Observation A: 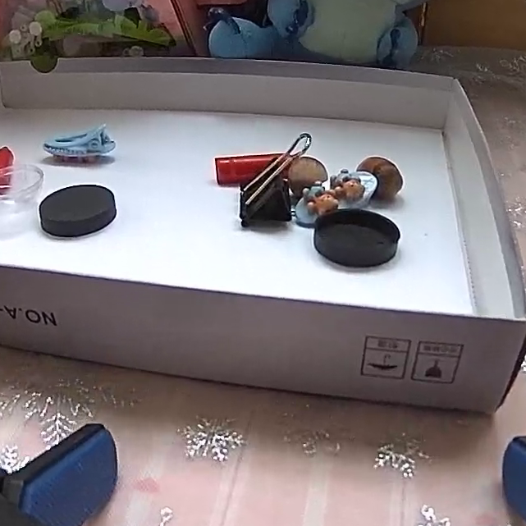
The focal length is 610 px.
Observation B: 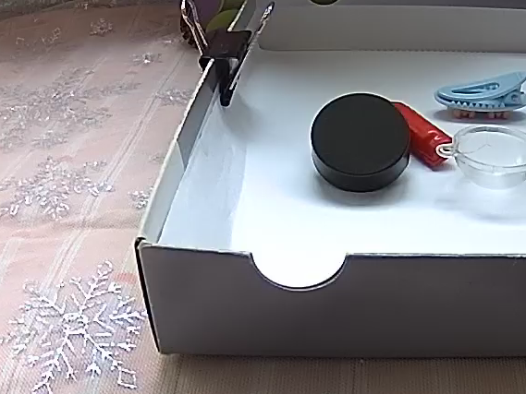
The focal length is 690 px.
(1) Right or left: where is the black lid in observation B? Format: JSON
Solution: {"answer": "right"}
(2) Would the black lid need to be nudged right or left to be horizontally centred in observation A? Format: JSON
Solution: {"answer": "left"}
